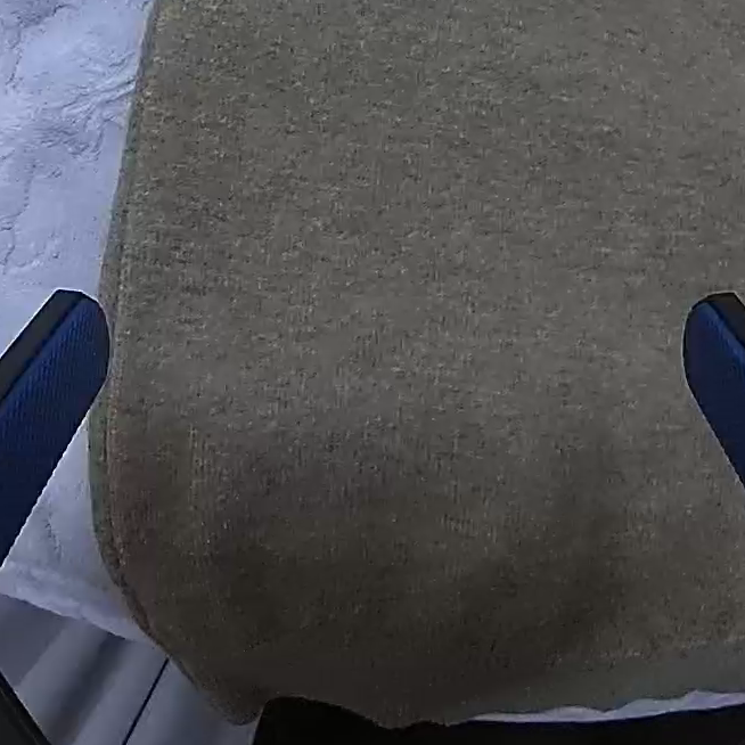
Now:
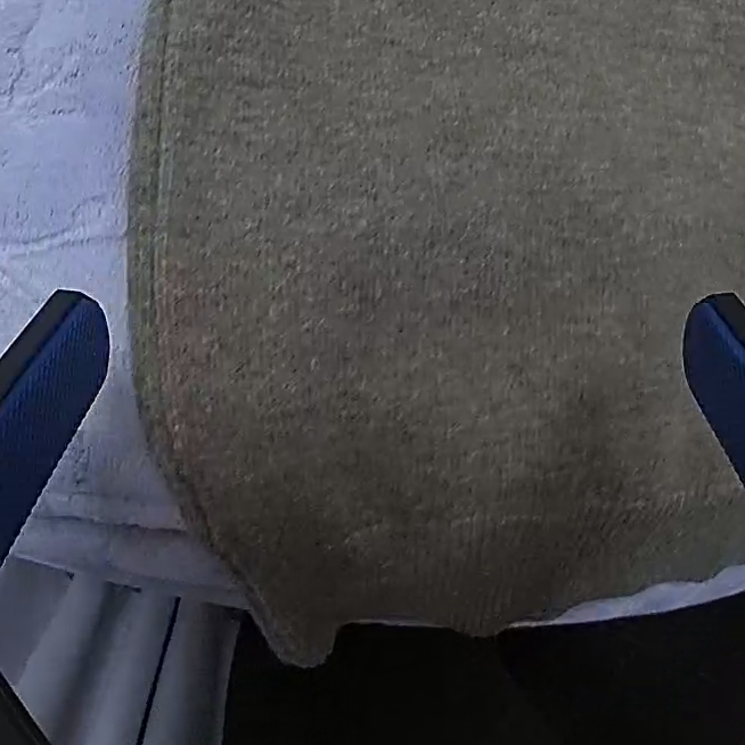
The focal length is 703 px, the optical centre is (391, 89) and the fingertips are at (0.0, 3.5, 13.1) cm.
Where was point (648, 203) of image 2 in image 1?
[540, 428]
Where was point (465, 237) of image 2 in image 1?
[360, 445]
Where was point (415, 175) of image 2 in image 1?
[323, 388]
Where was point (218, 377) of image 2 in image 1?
[152, 521]
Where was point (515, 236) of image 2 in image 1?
[407, 447]
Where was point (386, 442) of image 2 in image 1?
[286, 588]
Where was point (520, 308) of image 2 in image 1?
[407, 502]
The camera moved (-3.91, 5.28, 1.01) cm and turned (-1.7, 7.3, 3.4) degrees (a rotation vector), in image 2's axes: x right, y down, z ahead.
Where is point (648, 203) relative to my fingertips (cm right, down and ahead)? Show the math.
Match in image 1: (540, 428)
Lens distortion: too large to triangulate
Depth ≈ 16.8 cm
Right of the camera ≈ 6.5 cm
Down from the camera ≈ 2.9 cm
Offset = (right, down, depth) − fingertips = (6.5, 2.9, 16.8) − (0.0, 3.5, 13.1) = (6.5, -0.6, 3.7) cm
Between the fingers? no
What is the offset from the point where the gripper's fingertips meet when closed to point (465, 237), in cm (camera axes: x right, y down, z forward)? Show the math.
Match in image 1: (360, 445)
Lens distortion: too large to triangulate
Depth ≈ 15.7 cm
Right of the camera = (x − centre x) × depth ÷ focal length = (465 − 391) × 15.7 ÷ 703 = 1.7 cm
Down from the camera = (y − centre y) × depth ÷ focal length = (237 − 89) × 15.7 ÷ 703 = 3.3 cm
Offset = (right, down, depth) − fingertips = (1.7, 3.3, 15.7) − (0.0, 3.5, 13.1) = (1.7, -0.2, 2.6) cm
Between the fingers? no
